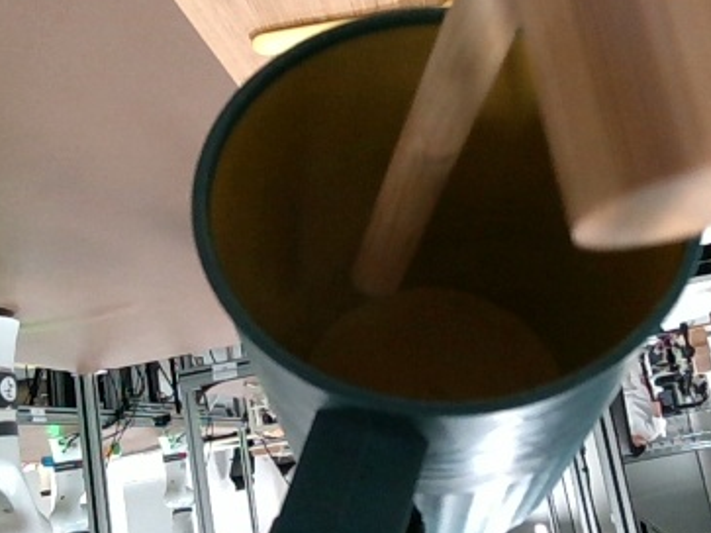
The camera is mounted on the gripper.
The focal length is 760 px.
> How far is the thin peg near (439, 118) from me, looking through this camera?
12.6 cm
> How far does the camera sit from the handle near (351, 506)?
10.8 cm
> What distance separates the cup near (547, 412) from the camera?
10.8 cm
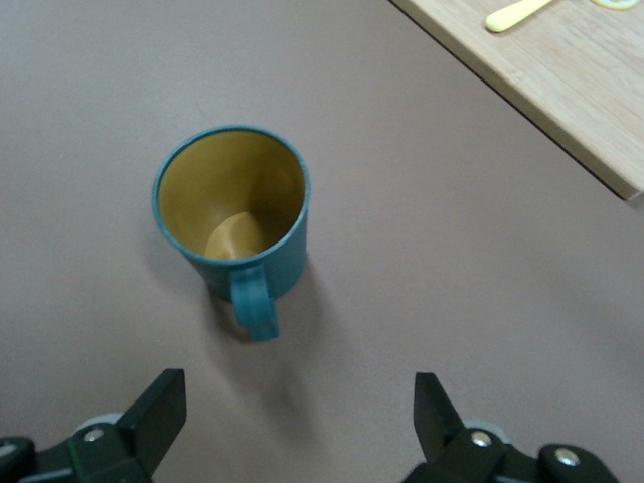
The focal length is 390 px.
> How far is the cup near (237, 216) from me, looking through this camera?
29.8 cm
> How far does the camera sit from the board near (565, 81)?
35.4 cm
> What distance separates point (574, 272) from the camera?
29.5 cm
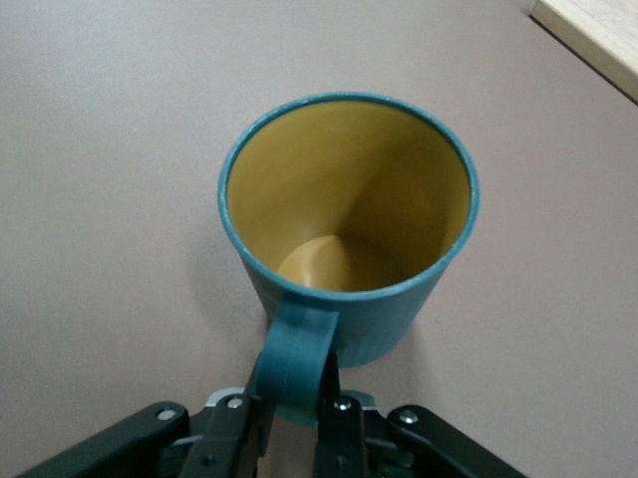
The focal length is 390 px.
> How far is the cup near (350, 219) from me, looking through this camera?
20.4 cm
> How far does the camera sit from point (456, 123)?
27.4 cm
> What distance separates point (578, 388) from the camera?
18.3 cm
